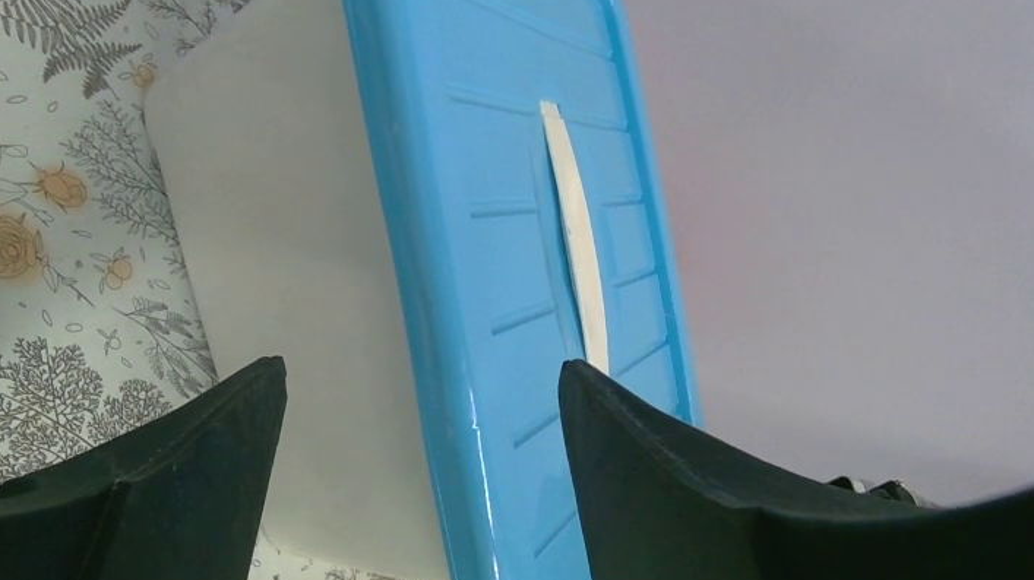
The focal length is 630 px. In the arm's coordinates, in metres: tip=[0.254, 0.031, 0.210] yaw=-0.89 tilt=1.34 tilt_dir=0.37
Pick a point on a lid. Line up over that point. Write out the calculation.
Lid: at (487, 29)
Going straight down, the gripper lands at: (52, 426)
Offset right in the picture: about 0.052 m
Offset up in the picture: about 0.141 m
Picture right, in the arm's axes = (cos(yaw), sin(yaw)) = (cos(-0.89), sin(-0.89)) = (0.629, -0.777)
Picture up, in the arm's axes = (-sin(yaw), cos(yaw)) = (0.777, 0.629)
Move = offset right * picture right + offset up * picture up = 0.052 * (0.629, -0.777) + 0.141 * (0.777, 0.629) = (0.142, 0.048) m
Target = tip + move = (0.254, 0.031) + (0.142, 0.048) = (0.396, 0.079) m
Length of the move = sqrt(0.142^2 + 0.048^2) = 0.150 m
Lined up before moving (within 0.02 m)? 0.150 >= 0.02, so no
